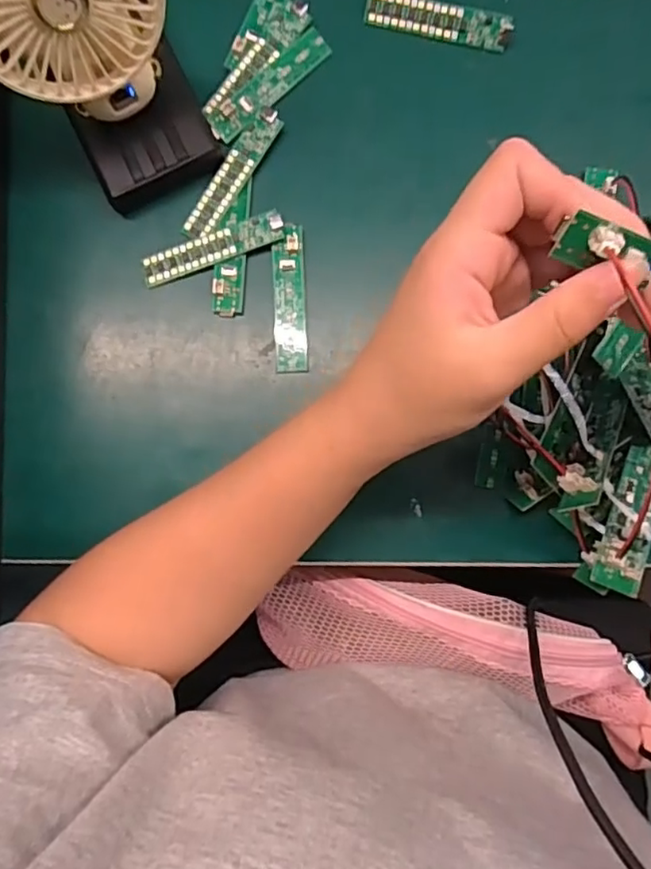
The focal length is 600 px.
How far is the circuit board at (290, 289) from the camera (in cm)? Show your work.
Endpoints: (286, 224), (291, 372)
Actual span ≈ 8.3 cm
Span in pixels = √((291 - 286)² + (372 - 224)²) = 148 px
Depth = focal length · actual span / span in pixels = 600 · 8.3 / 148 = 33.6 cm
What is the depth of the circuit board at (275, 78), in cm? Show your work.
Endpoints: (213, 133), (324, 39)
Actual span ≈ 8.4 cm
Span in pixels = √((324 - 213)² + (133 - 39)²) = 145 px
Depth = focal length · actual span / span in pixels = 600 · 8.4 / 145 = 34.8 cm
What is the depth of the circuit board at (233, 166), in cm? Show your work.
Endpoints: (273, 110), (193, 238)
Actual span ≈ 8.6 cm
Span in pixels = √((273 - 193)² + (238 - 110)²) = 151 px
Depth = focal length · actual span / span in pixels = 600 · 8.6 / 151 = 34.2 cm
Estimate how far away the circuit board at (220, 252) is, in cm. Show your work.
Endpoints: (144, 274), (284, 222)
Actual span ≈ 8.4 cm
Span in pixels = √((284 - 144)² + (274 - 222)²) = 149 px
Depth = focal length · actual span / span in pixels = 600 · 8.4 / 149 = 33.8 cm
